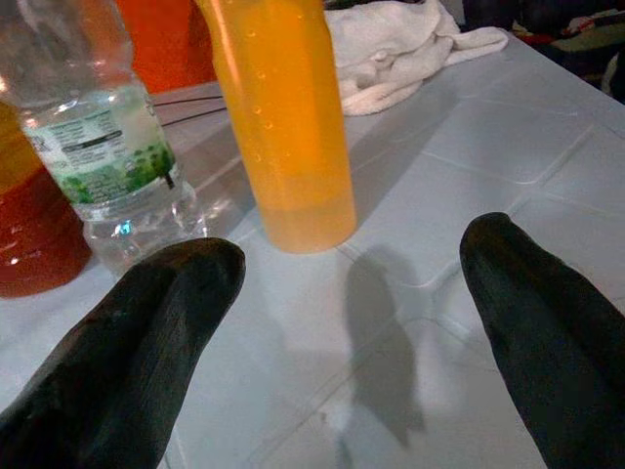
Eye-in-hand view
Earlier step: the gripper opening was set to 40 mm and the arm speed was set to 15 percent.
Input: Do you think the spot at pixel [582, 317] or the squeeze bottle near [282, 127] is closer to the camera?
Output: spot at pixel [582, 317]
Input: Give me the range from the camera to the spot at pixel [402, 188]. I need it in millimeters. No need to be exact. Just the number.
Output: 240
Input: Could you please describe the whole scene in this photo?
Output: Two dark gripper fingers reach in from the lower left and lower right over a pale table. Beyond them are an orange bottle, a clear plastic bottle with a green and white label, and a reddish container at the left edge. A white cloth lies crumpled towards the back, with dark and patterned fabric visible in the top right corner.
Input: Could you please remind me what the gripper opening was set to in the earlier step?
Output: The gripper opening was set to 40 mm.
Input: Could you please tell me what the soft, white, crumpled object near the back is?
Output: A white cloth, possibly a towel
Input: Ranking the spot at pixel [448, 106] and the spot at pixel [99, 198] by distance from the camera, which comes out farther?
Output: spot at pixel [448, 106]
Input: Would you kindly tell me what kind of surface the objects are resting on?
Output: They are resting on a pale, whitish-grey tabletop with a pattern of lines.
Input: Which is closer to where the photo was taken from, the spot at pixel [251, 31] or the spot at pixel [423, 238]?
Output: spot at pixel [251, 31]
